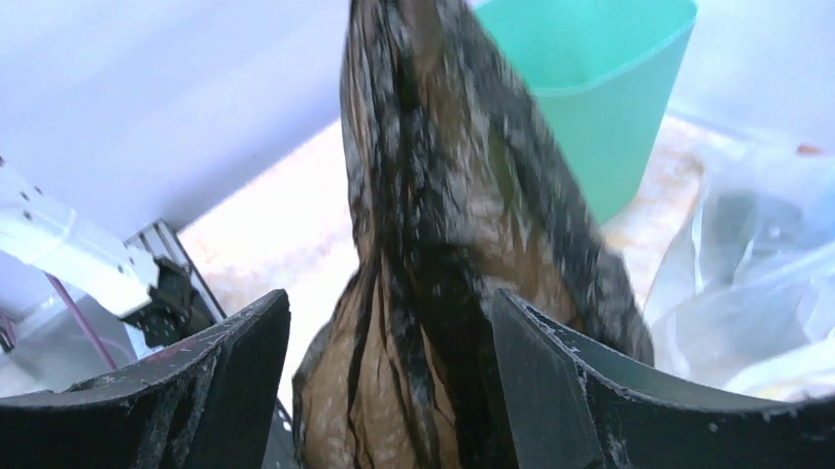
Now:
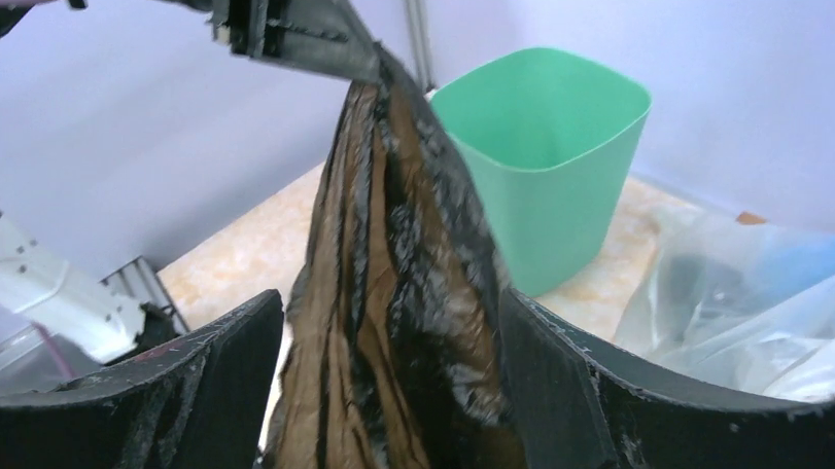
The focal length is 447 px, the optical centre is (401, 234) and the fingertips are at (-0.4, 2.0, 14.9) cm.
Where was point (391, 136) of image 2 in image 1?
[401, 27]
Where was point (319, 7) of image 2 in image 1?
out of view
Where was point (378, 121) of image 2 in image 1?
[385, 6]
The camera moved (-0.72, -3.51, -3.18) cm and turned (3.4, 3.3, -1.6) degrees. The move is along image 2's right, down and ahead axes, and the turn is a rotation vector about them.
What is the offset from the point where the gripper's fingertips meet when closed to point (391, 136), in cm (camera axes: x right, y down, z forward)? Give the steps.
In image 1: (401, 27)
Lens distortion: small
Without the rotation = (401, 27) rotated by (-3.4, -3.3, 1.6) degrees = (381, 58)
Parallax in y = 58 - 136 = -78 px
Pixels from centre = 58 - 234 = -176 px
Depth = (focal length · move down - pixels from centre · move ahead) / parallax = (447 · (-3.51) - (-176) · (-3.18)) / (-78) = (-1568.97 - 559.68) / (-78) = -2128.65 / (-78) = 27.3 cm
Right of the camera = (x - centre x) · depth / focal length = (391 - 401) · 27.3 / 447 = -0.6 cm
Down from the camera = (y - centre y) · depth / focal length = (136 - 234) · 27.3 / 447 = -6.0 cm
From the fingertips = (right, down, depth) - fingertips = (-0.6, -6.0, 27.3) - (-0.4, 2.0, 14.9) = (-0.2, -8.0, 12.4) cm
Would the fingertips close on that exact spot? no
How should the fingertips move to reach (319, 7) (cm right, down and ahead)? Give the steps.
In image 1: out of view, so can't triangulate
Depth by eye ≈ 26.1 cm
Right of the camera ≈ -4.9 cm
Down from the camera ≈ -13.4 cm
From the fingertips = (right, down, depth) - fingertips = (-4.9, -13.4, 26.1) - (-0.4, 2.0, 14.9) = (-4.5, -15.4, 11.2) cm
Would the fingertips close on that exact spot? no
